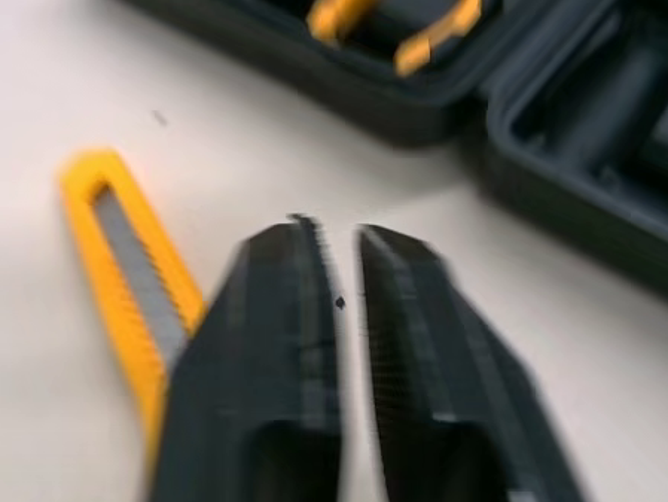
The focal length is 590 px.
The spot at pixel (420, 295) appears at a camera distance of 0.072 m.
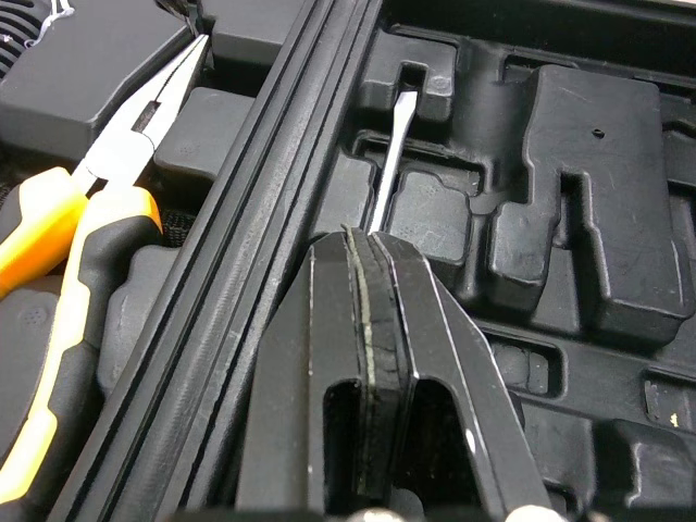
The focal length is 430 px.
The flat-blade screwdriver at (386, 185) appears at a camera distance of 0.115 m.
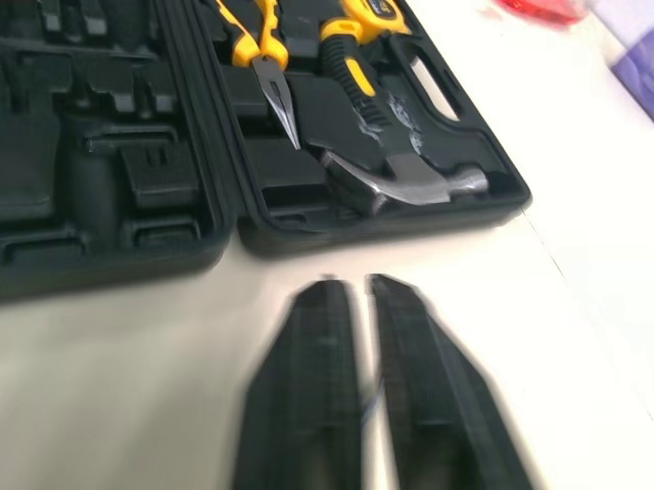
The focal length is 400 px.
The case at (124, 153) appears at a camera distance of 0.181 m.
